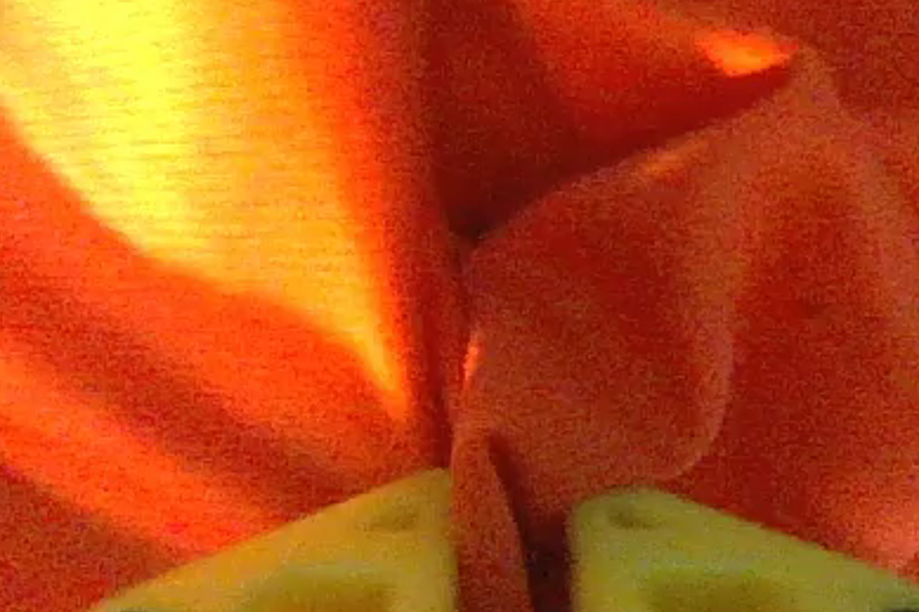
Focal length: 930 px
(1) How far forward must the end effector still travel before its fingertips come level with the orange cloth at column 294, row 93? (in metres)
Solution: 0.028 m
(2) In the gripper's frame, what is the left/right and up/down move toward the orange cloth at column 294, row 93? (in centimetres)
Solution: 2.4 cm left / 3.4 cm up
